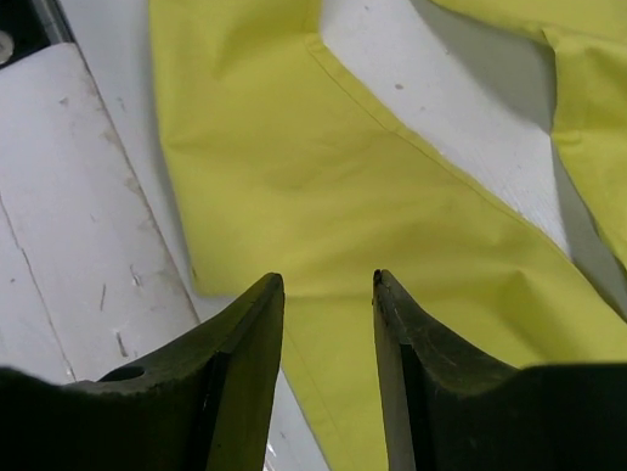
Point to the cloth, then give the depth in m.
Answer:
(270, 153), 0.330 m

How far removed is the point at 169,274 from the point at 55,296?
0.084m

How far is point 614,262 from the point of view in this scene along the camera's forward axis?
32.3 centimetres

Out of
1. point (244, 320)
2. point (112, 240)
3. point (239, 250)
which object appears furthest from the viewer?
point (112, 240)

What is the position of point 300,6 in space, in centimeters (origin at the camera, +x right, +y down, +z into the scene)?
(-0.9, -16.1, 33.2)

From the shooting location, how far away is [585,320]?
0.304 m

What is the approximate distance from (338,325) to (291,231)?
0.074m

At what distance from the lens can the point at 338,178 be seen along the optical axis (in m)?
0.329

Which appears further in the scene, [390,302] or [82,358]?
[82,358]

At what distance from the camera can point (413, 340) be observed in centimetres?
8.9

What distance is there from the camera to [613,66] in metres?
0.288

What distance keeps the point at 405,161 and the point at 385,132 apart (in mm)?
26

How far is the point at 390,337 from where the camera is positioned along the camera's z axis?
0.315 feet

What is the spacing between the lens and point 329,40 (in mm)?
364

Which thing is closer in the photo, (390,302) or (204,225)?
(390,302)

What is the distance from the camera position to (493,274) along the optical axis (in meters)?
0.314

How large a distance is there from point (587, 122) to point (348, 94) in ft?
0.567

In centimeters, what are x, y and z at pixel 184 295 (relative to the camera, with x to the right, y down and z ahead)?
(-9.1, 4.2, 34.8)
